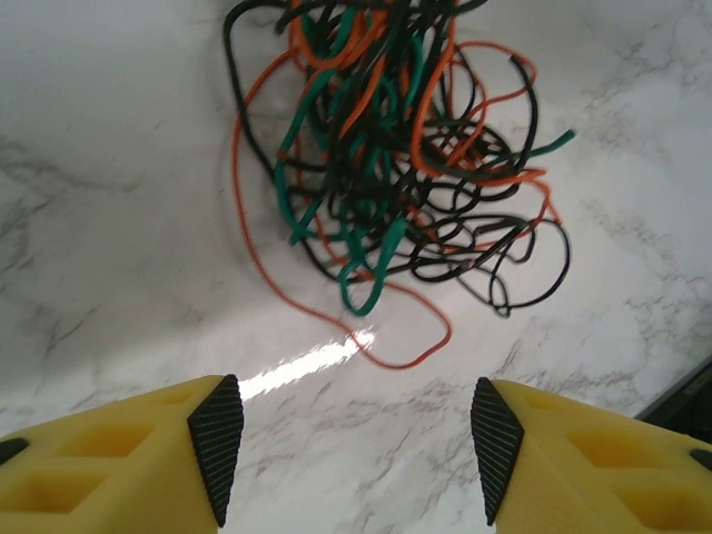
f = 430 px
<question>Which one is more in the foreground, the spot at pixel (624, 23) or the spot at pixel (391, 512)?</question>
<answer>spot at pixel (391, 512)</answer>
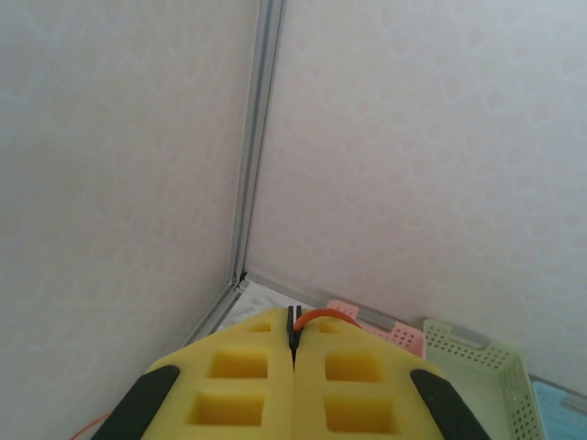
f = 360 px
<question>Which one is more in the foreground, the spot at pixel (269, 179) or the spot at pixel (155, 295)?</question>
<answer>spot at pixel (155, 295)</answer>
